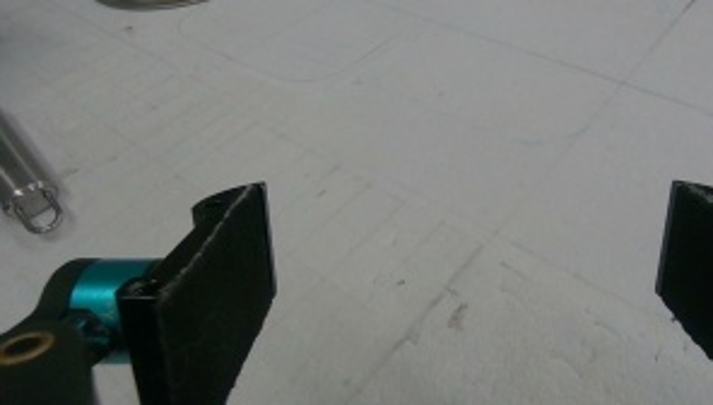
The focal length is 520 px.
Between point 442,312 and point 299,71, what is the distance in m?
0.178

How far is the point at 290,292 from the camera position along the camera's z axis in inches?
7.71

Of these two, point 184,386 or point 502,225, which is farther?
point 502,225

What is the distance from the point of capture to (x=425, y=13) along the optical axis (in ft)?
1.088

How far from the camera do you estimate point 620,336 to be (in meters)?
0.162

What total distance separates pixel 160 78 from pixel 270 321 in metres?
0.190

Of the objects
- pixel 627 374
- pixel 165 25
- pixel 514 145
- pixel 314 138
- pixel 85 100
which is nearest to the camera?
pixel 627 374

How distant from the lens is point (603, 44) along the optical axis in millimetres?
280

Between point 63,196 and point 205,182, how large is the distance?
6.5 centimetres

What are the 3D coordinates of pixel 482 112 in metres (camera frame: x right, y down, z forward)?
(0.063, -0.045, 0.253)

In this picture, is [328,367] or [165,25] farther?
[165,25]

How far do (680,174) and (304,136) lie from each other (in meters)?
0.170

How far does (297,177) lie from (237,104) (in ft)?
0.235

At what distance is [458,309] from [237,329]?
0.109m

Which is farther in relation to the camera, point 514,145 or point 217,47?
point 217,47

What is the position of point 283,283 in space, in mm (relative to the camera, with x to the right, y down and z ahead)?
(-27, 30, 199)

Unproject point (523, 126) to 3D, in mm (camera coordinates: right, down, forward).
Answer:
(80, -36, 241)

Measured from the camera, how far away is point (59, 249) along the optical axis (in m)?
0.228

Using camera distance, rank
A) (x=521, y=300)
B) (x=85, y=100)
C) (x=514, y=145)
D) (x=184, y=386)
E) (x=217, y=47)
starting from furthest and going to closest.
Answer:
(x=217, y=47) → (x=85, y=100) → (x=514, y=145) → (x=521, y=300) → (x=184, y=386)

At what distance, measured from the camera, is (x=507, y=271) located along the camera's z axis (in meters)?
0.187

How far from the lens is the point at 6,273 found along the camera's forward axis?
223 millimetres

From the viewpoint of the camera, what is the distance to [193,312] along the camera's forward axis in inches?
2.93

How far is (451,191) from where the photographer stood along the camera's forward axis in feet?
0.718
